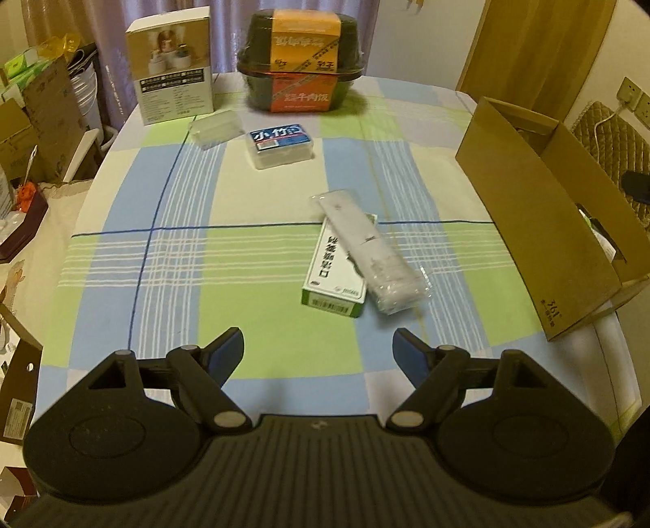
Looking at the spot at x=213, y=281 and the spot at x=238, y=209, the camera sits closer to the spot at x=213, y=281.
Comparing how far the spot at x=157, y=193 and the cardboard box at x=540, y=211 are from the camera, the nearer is the cardboard box at x=540, y=211.
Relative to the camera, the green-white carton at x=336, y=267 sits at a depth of 11.0 inches.
